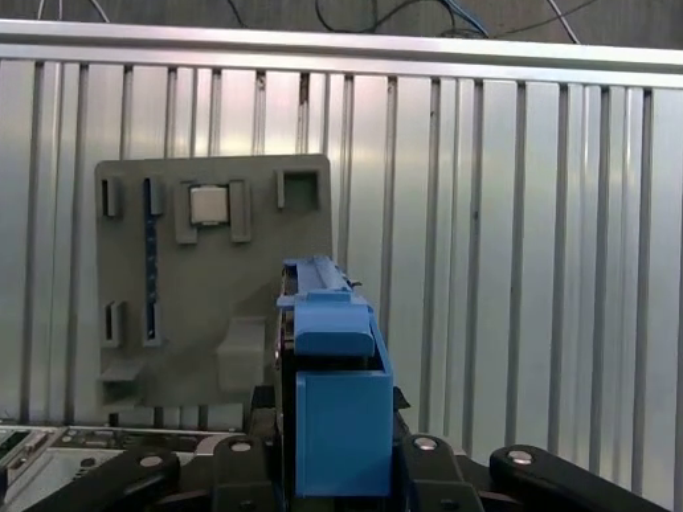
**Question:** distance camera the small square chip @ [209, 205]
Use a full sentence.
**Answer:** The small square chip @ [209, 205] appears at a camera distance of 45.4cm.

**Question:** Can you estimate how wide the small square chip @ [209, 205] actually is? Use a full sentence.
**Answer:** Side to side, the width of the small square chip @ [209, 205] is about 3.2cm.

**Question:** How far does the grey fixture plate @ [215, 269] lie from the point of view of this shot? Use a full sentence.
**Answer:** The grey fixture plate @ [215, 269] lies at roughly 46.2cm from the camera.

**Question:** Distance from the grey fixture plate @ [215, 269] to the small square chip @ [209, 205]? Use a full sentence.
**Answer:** The small square chip @ [209, 205] and the grey fixture plate @ [215, 269] are 5.6cm apart.

